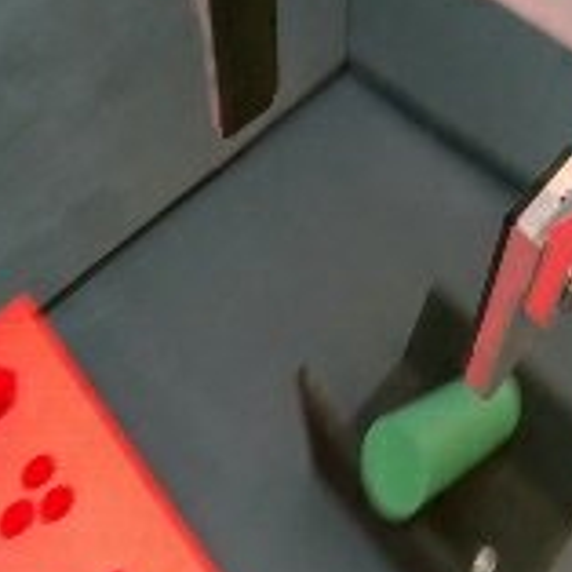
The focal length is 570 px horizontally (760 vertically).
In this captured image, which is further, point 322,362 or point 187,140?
point 187,140

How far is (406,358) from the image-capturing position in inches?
13.77

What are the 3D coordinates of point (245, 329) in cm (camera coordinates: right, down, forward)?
(-2.7, 2.3, 39.0)

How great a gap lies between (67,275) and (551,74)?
1.202ft

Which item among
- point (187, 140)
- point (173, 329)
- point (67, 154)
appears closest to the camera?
point (173, 329)

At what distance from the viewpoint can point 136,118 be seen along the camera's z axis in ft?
1.467

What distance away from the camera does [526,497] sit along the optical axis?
0.965ft

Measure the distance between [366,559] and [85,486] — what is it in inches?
5.84

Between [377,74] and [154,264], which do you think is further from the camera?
[377,74]

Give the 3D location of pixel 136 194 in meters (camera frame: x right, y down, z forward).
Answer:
(-0.113, -0.052, 0.446)

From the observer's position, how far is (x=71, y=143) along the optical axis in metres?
0.429

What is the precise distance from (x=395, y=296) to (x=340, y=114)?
6.37 inches

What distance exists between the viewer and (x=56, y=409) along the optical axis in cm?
31.6

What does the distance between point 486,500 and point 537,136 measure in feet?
0.700

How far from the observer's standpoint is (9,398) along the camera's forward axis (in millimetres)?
346

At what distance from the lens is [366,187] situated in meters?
0.445

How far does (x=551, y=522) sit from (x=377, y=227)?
19.8cm

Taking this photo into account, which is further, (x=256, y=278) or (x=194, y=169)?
(x=194, y=169)

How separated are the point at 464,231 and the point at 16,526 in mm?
315

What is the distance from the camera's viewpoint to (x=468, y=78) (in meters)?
0.444

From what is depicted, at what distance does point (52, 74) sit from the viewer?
426mm

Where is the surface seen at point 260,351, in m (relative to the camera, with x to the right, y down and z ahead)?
(-0.017, 0.033, 0.379)

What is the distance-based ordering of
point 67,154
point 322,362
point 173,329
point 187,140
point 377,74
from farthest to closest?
point 377,74
point 187,140
point 67,154
point 173,329
point 322,362
